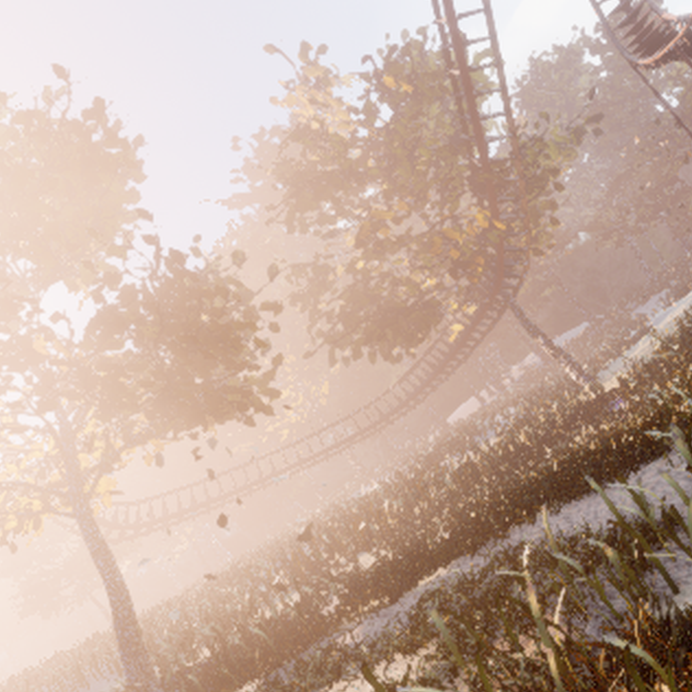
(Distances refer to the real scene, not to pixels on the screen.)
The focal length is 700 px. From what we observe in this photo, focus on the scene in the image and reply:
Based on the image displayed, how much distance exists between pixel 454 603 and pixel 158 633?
2137 centimetres

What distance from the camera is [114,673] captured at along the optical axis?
83.7 ft

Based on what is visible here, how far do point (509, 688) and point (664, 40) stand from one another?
1221 inches

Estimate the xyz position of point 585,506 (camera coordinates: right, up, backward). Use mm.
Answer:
(4128, -2771, -11266)

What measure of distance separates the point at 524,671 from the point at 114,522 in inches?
1464

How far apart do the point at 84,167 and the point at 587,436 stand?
16.4 meters

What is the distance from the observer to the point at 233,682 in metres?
14.1

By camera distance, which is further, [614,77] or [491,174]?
[614,77]

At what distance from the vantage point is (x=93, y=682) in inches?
1018

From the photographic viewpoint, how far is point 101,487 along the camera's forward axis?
23125mm

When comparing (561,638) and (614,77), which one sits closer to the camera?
(561,638)

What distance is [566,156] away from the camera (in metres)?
36.0

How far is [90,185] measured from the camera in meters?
21.2

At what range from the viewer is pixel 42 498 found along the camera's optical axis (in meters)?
22.6

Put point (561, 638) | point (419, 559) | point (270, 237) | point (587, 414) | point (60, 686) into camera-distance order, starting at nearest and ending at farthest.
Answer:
point (561, 638)
point (419, 559)
point (587, 414)
point (60, 686)
point (270, 237)

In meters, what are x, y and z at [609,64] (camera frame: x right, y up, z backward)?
(28.63, 29.87, -74.47)

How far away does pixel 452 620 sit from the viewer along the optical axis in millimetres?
9092

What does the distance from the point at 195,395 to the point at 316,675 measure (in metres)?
11.5

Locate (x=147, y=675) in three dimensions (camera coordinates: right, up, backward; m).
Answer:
(-4.56, -7.91, -17.10)

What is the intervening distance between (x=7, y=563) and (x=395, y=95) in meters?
39.3

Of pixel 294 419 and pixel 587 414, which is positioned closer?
pixel 587 414

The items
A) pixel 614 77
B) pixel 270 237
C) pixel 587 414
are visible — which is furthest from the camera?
pixel 614 77

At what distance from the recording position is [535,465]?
20.0m
